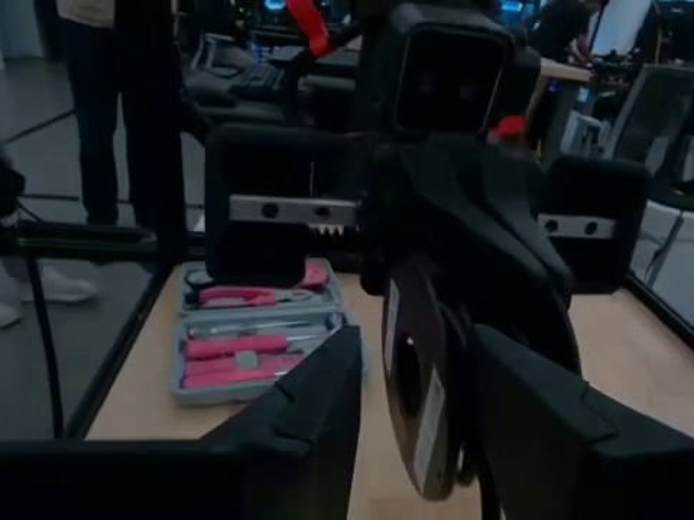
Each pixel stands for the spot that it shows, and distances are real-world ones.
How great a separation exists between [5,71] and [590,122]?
6.059m

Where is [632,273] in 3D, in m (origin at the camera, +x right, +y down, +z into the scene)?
(0.497, 0.024, 0.786)

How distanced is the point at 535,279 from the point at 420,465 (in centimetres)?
6.1

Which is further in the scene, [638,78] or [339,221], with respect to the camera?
[638,78]

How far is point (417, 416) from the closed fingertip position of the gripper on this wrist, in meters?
0.033

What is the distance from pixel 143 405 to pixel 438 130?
40.5cm

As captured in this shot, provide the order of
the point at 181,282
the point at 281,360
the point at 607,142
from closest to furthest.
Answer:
1. the point at 281,360
2. the point at 181,282
3. the point at 607,142

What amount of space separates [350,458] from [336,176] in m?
0.124

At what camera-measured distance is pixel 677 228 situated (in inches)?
68.38

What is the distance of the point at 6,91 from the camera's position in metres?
4.809

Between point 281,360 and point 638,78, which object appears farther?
point 638,78

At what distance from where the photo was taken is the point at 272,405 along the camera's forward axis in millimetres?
67

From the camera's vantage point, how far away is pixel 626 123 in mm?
2641

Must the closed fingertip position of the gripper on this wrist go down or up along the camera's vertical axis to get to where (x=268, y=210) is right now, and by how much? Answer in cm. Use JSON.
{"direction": "up", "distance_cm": 3.8}

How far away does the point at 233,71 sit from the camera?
50.74 inches

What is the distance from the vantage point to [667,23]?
139.46 inches

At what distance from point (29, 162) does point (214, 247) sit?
3.785 meters

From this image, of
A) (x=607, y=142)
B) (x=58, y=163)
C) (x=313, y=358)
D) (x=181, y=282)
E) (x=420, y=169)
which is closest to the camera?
(x=313, y=358)

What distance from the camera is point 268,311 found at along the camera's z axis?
586 millimetres

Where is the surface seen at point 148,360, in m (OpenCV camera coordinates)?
(-0.216, 0.110, 0.522)

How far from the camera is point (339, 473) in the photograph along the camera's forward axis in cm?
7.5

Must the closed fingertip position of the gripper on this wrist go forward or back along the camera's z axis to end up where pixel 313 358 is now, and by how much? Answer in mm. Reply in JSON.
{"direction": "back", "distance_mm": 24}

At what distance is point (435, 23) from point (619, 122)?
304.1cm

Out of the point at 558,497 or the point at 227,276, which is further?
the point at 227,276

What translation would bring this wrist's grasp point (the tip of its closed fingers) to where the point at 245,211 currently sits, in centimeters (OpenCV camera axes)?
(-5.5, -3.8, 7.2)

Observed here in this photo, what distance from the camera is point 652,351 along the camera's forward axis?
24.51 inches

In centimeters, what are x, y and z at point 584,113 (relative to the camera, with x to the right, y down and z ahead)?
(172.7, -106.5, 330.9)
